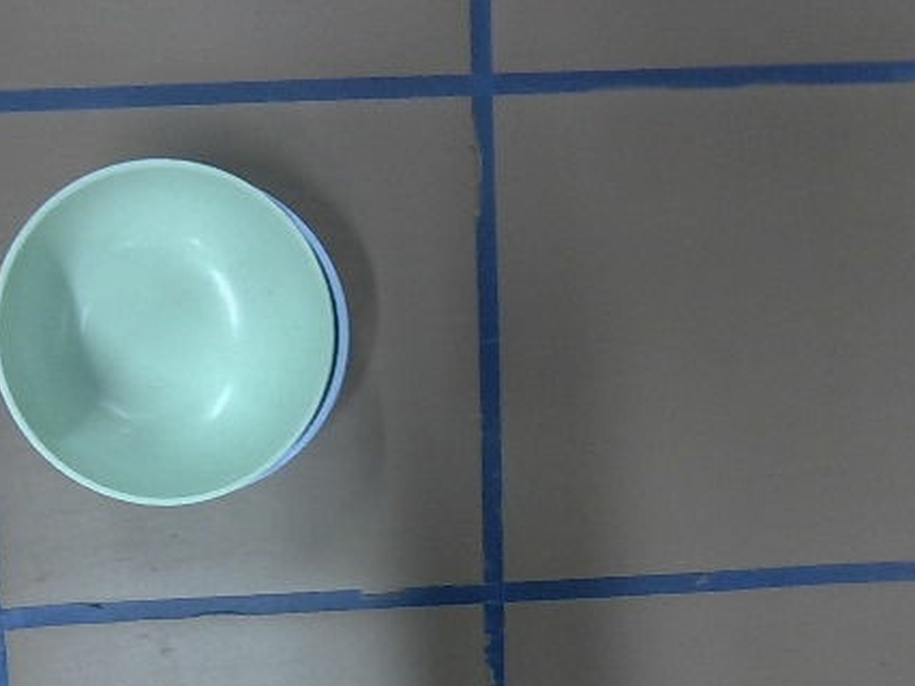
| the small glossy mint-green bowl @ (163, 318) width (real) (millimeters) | 137 |
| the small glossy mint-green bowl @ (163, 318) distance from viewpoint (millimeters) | 450 |
